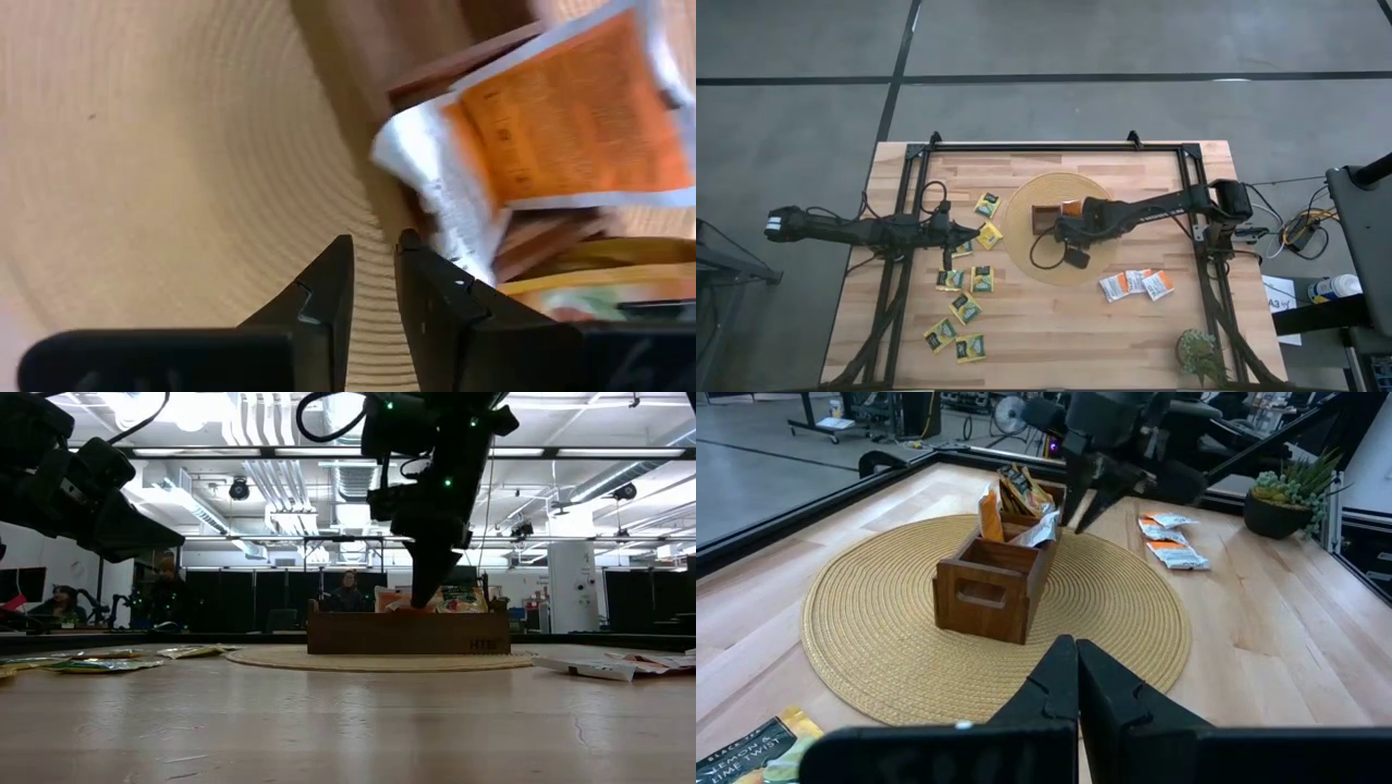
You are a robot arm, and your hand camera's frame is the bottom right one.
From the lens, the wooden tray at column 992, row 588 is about 28.3 cm away.
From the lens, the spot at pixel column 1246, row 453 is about 66.6 cm away.
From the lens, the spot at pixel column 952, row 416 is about 394.8 cm away.
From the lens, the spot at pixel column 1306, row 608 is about 40.3 cm away.
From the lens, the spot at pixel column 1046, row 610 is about 34.1 cm away.
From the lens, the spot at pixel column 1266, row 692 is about 28.4 cm away.
